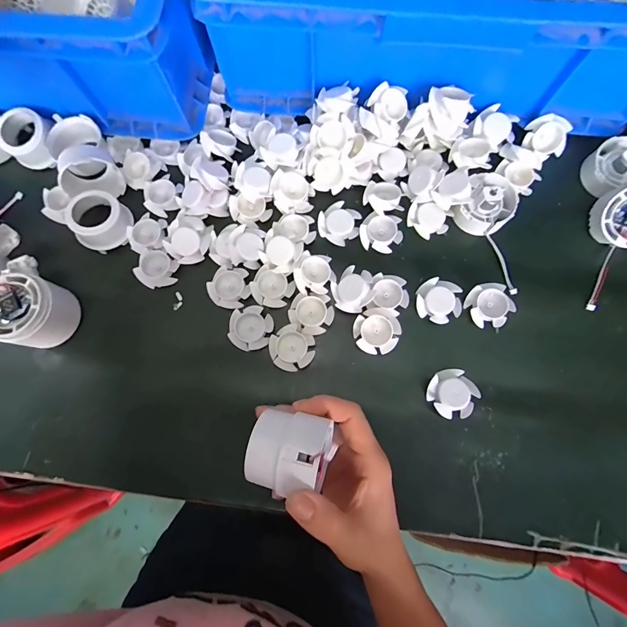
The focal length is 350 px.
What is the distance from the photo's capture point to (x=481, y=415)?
30.1cm

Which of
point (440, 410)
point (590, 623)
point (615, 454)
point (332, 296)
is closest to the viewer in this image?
point (440, 410)

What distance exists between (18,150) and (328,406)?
1.277ft

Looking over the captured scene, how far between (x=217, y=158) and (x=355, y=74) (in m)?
0.157

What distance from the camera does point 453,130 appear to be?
337 mm

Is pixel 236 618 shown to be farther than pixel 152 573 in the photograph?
No

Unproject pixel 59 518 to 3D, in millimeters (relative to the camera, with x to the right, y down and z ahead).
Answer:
(-583, 471, 797)

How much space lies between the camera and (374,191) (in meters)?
0.337

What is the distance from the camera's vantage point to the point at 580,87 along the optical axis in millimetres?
307

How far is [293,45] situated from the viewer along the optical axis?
0.294 metres

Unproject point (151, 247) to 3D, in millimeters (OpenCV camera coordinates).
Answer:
(-156, -64, 335)

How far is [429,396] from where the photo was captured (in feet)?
1.001

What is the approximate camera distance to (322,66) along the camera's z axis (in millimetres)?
324

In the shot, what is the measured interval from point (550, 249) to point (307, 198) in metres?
0.258

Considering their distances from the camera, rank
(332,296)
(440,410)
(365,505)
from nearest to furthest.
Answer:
(365,505) < (440,410) < (332,296)

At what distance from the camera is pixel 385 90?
1.046 ft

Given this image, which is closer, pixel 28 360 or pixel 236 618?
pixel 236 618

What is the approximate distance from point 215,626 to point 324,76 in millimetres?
454

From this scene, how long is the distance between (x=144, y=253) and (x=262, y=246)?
0.379ft

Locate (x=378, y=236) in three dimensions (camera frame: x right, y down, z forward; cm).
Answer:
(6.4, -7.6, 34.3)

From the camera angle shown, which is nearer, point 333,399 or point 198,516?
point 333,399

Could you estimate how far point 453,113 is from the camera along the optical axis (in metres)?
0.316

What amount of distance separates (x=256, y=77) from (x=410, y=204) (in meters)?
0.196
